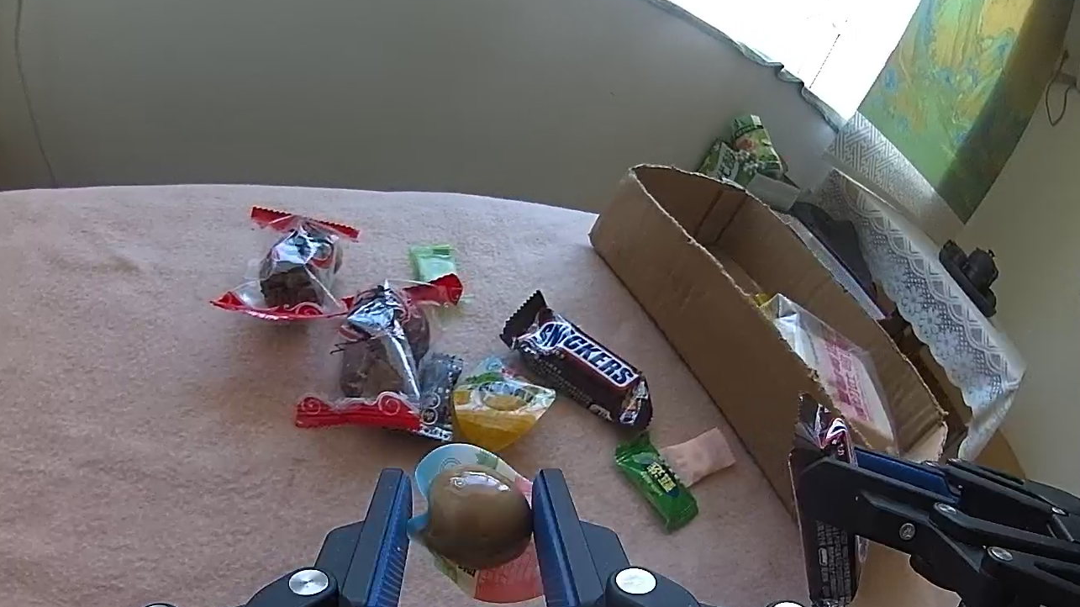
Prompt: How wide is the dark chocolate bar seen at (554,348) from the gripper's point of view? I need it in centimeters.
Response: Approx. 3.0 cm

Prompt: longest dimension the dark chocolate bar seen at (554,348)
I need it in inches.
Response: Approx. 3.3 in

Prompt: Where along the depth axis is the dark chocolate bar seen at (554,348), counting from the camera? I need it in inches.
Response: Approx. 9.3 in

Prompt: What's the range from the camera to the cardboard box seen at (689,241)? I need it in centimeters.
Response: Approx. 25.9 cm

